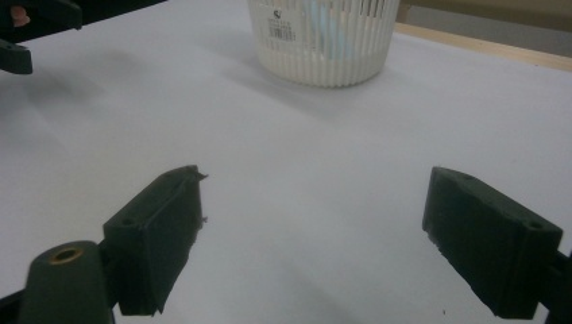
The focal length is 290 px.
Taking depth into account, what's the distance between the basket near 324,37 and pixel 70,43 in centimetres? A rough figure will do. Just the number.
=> 38
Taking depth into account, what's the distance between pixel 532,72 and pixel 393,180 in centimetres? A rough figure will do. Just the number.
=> 23
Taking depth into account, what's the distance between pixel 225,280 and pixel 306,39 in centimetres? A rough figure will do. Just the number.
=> 21
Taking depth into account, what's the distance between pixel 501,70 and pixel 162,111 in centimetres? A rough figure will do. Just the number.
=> 36
